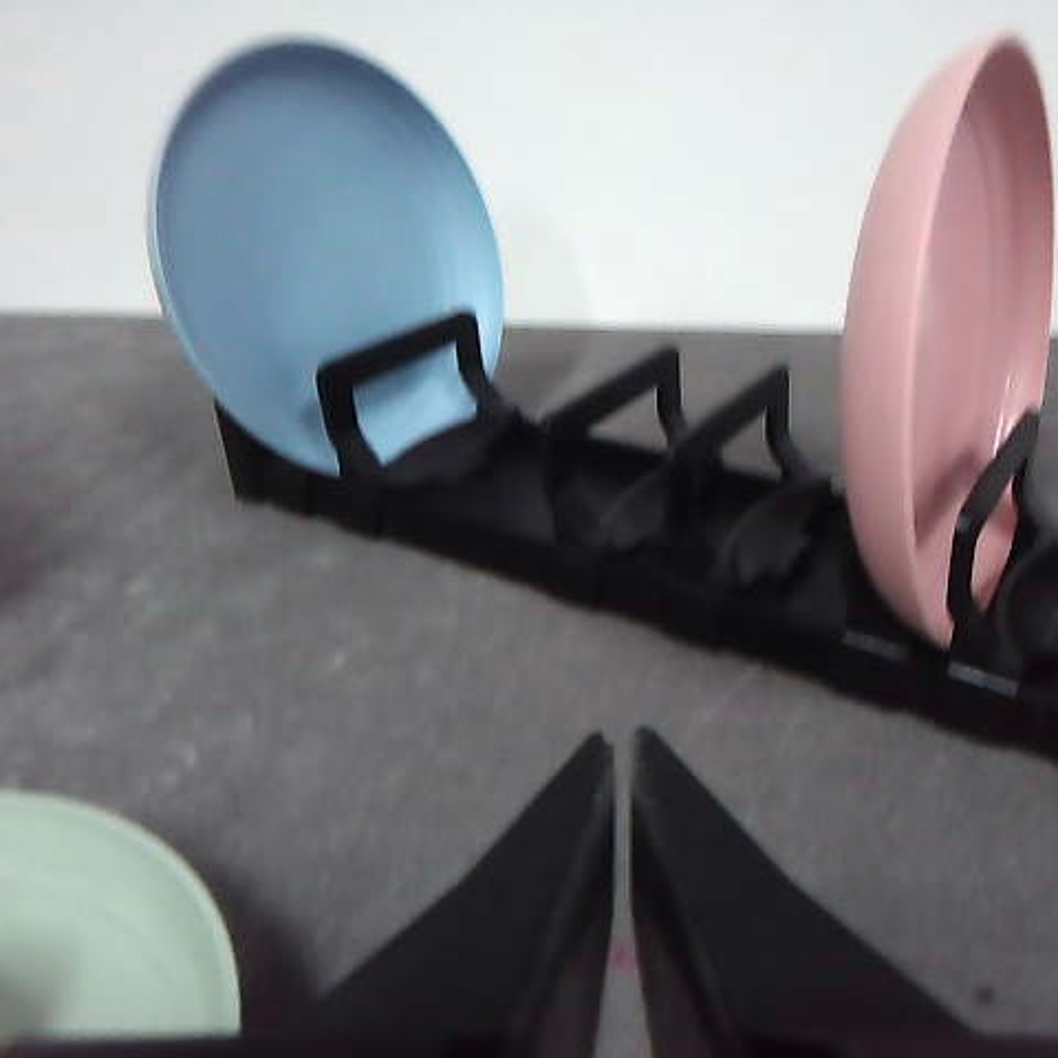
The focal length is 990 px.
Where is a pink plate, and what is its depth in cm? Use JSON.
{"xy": [955, 355], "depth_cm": 39.1}
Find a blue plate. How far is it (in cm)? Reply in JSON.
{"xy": [325, 243], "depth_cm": 48.0}
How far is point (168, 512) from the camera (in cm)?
47.9
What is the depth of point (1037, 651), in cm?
34.8
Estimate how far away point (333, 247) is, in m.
0.48
